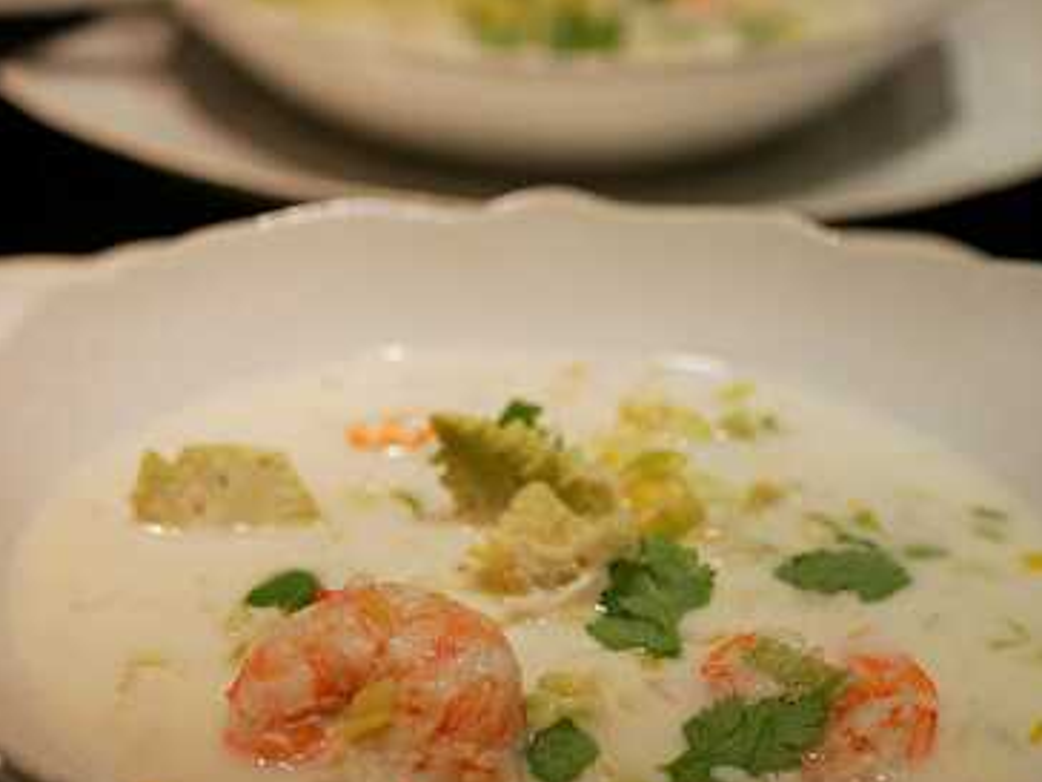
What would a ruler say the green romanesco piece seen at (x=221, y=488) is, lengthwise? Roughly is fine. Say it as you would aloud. Three centimetres.
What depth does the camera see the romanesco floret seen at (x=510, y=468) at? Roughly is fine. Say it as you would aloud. Fifty-two centimetres.
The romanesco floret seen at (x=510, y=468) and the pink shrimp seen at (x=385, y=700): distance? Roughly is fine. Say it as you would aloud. Eight centimetres.
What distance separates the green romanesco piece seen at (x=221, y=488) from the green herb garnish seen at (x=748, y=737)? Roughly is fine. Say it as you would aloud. Eleven centimetres.
